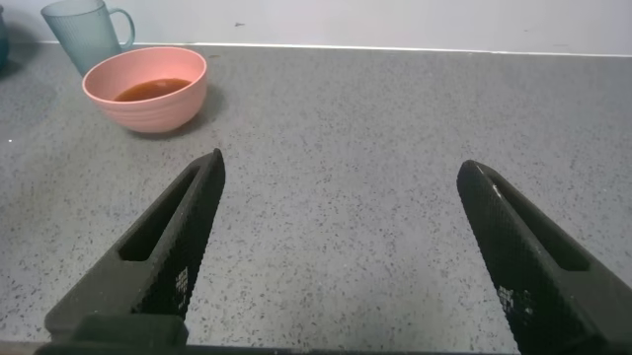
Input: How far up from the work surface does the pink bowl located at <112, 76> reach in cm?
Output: Its top is 7.2 cm up.
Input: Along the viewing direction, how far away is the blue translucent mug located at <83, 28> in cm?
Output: That's 44.2 cm.
